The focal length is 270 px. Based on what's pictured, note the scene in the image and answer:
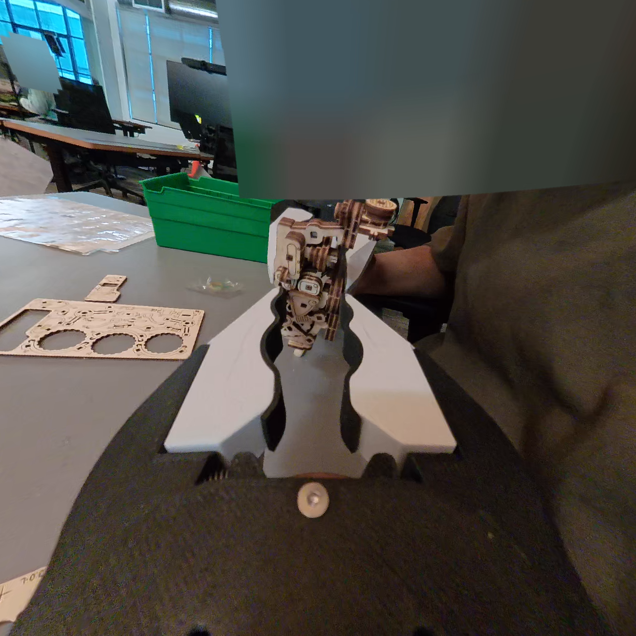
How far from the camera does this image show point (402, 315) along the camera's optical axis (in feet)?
1.502

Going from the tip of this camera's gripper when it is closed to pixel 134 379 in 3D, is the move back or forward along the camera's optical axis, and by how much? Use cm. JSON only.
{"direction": "forward", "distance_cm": 7.1}

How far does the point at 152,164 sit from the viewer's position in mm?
2406

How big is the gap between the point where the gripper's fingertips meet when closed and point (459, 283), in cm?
18.9

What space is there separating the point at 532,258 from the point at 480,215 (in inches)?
3.22

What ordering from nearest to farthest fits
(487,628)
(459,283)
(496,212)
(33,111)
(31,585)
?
(487,628) < (31,585) < (496,212) < (459,283) < (33,111)

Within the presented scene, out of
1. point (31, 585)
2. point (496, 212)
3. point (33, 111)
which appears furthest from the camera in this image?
point (33, 111)

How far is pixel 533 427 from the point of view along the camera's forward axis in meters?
0.167

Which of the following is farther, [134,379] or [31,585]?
[134,379]

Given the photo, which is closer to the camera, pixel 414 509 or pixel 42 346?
pixel 414 509

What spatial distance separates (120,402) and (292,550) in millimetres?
219

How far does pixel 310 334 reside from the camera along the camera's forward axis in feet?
0.536

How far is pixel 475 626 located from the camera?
3.7 centimetres

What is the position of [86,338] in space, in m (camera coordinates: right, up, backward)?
(-0.216, -0.019, -0.250)

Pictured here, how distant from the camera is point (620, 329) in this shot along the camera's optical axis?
12.9 cm

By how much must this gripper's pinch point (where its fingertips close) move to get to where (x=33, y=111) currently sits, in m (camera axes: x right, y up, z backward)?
(-2.972, 2.147, -2.636)

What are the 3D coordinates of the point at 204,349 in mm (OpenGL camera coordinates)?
(-39, -11, -92)

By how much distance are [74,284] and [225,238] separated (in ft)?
0.724

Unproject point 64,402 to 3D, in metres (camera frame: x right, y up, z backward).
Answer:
(-0.185, -0.062, -0.195)

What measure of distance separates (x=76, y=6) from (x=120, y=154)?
581.6 cm

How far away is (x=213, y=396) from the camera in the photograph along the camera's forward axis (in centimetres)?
7.5

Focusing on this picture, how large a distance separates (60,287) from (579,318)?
47.6 centimetres

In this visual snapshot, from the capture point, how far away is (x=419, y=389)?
0.078 m

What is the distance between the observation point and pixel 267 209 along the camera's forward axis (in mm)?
441

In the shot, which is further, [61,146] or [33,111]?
[33,111]

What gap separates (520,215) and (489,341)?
97mm

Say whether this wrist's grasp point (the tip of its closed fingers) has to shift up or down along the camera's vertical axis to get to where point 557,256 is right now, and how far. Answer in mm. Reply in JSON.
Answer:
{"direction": "up", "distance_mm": 22}
